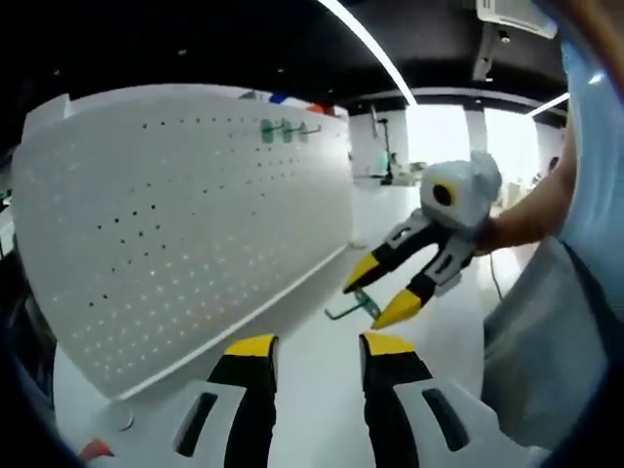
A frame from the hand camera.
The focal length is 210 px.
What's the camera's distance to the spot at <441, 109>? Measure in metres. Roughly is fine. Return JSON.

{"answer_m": 3.70}

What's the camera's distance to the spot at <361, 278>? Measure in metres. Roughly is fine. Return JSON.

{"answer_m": 0.20}

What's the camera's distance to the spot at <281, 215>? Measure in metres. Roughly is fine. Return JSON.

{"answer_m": 0.38}

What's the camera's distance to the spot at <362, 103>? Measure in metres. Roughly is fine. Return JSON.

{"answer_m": 4.34}

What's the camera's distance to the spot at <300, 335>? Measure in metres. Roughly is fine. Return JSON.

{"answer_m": 0.30}

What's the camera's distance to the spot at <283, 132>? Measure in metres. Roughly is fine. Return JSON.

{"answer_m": 0.34}

